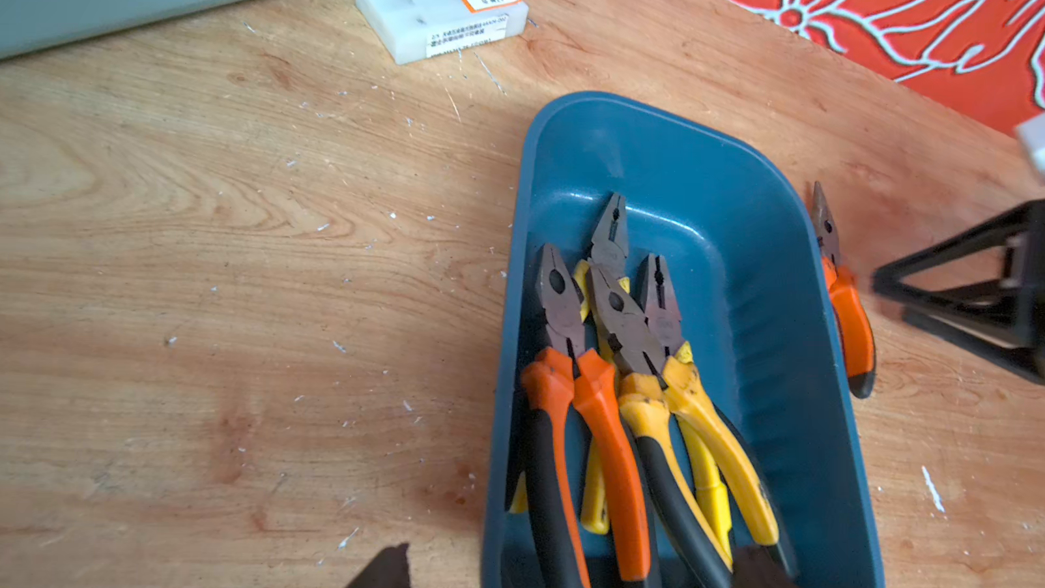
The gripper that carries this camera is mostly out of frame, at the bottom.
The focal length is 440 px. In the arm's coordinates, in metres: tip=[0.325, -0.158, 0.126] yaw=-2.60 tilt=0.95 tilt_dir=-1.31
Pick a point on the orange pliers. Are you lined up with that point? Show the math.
Orange pliers: pixel (851, 315)
Spot straight below the gripper: (474, 549)
Error right in the picture ≈ 0.246 m
Error up in the picture ≈ 0.133 m
Picture right, in the arm's axes = (cos(yaw), sin(yaw)) = (cos(-2.60), sin(-2.60)) = (-0.857, -0.516)
Picture up, in the arm's axes = (-sin(yaw), cos(yaw)) = (0.516, -0.857)
Move = error right × picture right + error up × picture up = 0.246 × (-0.857, -0.516) + 0.133 × (0.516, -0.857) = (-0.142, -0.241) m
New position = tip + move = (0.325, -0.158) + (-0.142, -0.241) = (0.183, -0.399) m
Length of the move = √((-0.142)² + (-0.241)²) = 0.280 m
Lined up (within 0.02 m)? 0.280 ≥ 0.02, so no
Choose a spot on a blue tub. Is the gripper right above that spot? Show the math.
Blue tub: pixel (716, 212)
Spot straight below the gripper: (474, 549)
Error right in the picture ≈ 0.130 m
Error up in the picture ≈ 0.175 m
Picture right, in the arm's axes = (cos(yaw), sin(yaw)) = (cos(-2.60), sin(-2.60)) = (-0.857, -0.516)
Picture up, in the arm's axes = (-sin(yaw), cos(yaw)) = (0.516, -0.857)
Move = error right × picture right + error up × picture up = 0.130 × (-0.857, -0.516) + 0.175 × (0.516, -0.857) = (-0.021, -0.217) m
New position = tip + move = (0.325, -0.158) + (-0.021, -0.217) = (0.304, -0.375) m
Length of the move = √((-0.021)² + (-0.217)²) = 0.218 m
Lined up (within 0.02 m)? 0.218 ≥ 0.02, so no
